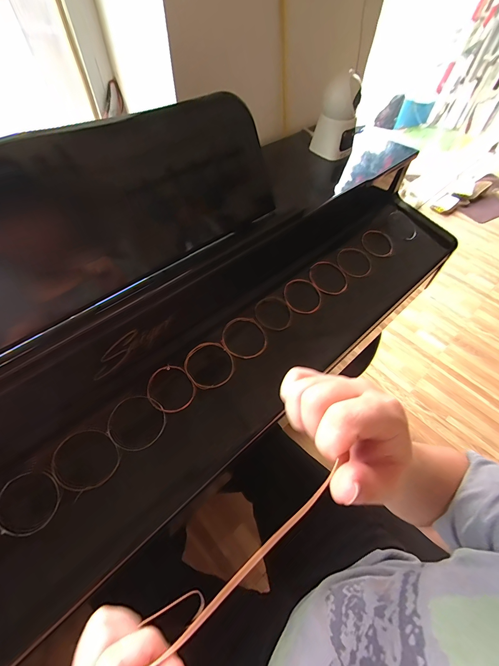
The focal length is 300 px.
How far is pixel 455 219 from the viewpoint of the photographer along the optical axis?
1.736 meters

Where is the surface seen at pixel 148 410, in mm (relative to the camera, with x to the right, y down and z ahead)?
(-434, 330, 1289)

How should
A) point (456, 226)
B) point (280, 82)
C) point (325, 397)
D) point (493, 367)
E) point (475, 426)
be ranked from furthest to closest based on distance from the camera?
1. point (456, 226)
2. point (493, 367)
3. point (475, 426)
4. point (280, 82)
5. point (325, 397)

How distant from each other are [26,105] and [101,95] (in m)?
0.143

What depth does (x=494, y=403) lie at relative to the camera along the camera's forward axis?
1.241 metres

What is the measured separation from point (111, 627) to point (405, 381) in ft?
4.419

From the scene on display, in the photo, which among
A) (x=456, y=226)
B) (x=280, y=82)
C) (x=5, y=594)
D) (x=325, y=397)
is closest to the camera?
(x=325, y=397)

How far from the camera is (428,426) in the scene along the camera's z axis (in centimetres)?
119.5

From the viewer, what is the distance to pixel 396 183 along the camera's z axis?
67.1 centimetres

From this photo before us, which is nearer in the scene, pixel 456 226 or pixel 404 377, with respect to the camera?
pixel 404 377

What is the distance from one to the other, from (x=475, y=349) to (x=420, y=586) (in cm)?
143.8

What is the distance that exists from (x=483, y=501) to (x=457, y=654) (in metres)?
0.135

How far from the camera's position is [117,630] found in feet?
0.572

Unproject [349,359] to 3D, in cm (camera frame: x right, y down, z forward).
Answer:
(44.2, 11.5, 133.0)

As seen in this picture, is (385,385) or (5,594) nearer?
(5,594)

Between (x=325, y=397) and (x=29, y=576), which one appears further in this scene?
(x=29, y=576)

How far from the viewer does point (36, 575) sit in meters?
0.925

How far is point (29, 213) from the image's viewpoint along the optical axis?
25.81 inches

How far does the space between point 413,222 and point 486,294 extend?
1.228 metres

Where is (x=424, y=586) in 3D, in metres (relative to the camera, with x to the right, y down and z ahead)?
(0.143, 0.207, 0.246)

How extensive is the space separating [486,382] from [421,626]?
1.393 m

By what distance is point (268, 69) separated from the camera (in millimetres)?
550

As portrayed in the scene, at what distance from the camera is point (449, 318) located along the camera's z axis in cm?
143.9
